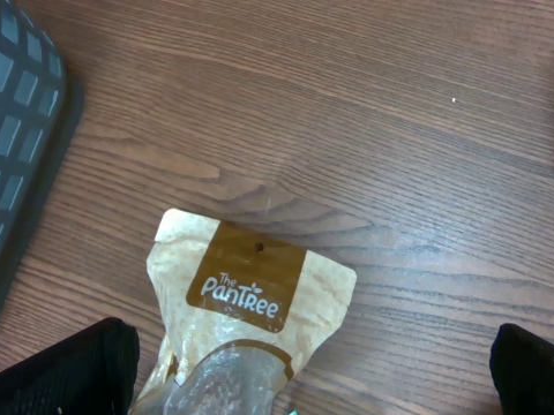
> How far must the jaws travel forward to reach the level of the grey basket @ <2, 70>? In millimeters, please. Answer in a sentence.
The approach depth from the fingertips to the grey basket @ <2, 70> is about 166 millimeters.
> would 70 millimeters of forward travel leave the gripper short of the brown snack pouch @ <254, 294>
yes
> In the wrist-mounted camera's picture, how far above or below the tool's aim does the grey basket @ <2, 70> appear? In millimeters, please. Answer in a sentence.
Measured in the wrist cam image, the grey basket @ <2, 70>'s vertical distance from the end effector's aim line is 48 millimeters up.
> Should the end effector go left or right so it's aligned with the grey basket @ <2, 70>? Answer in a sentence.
To reach the grey basket @ <2, 70>, the hand has to go left.
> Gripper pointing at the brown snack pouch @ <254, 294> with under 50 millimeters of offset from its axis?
no
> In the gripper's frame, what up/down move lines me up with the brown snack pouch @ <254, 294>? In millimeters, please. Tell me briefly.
It's 91 millimeters down in the gripper's frame.
